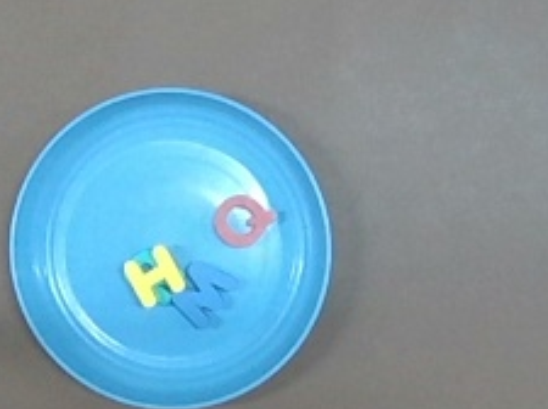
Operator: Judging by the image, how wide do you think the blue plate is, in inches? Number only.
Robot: 7.8
